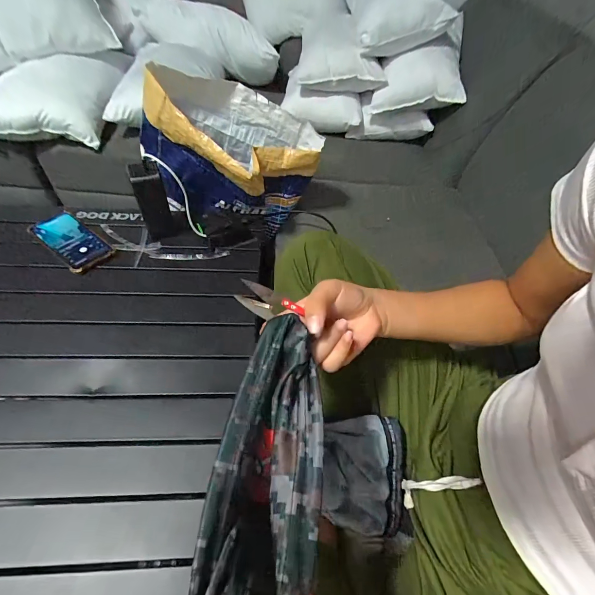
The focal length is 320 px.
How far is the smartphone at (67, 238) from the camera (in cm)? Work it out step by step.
Edges: (30, 228), (114, 252)
Actual span across the line of sight ≈ 16.0 cm
Span in the image = √((114 − 30)² + (252 − 228)²) = 87 px
Depth = focal length × actual span ÷ span in the image = 320 × 16.0 ÷ 87 = 58.9 cm
